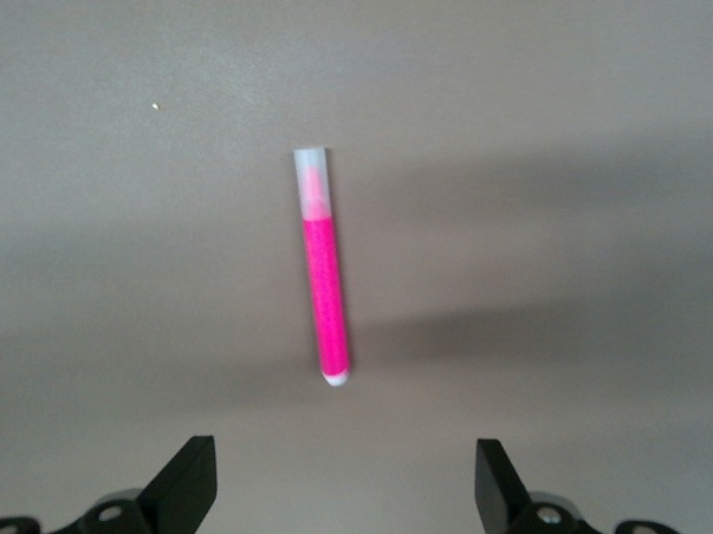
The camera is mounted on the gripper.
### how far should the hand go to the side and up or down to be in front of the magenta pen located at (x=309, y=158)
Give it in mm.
left 25 mm / up 115 mm

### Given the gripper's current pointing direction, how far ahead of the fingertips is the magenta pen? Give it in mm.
83 mm

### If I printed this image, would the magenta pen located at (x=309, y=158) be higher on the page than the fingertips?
yes

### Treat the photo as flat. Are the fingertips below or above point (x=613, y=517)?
above

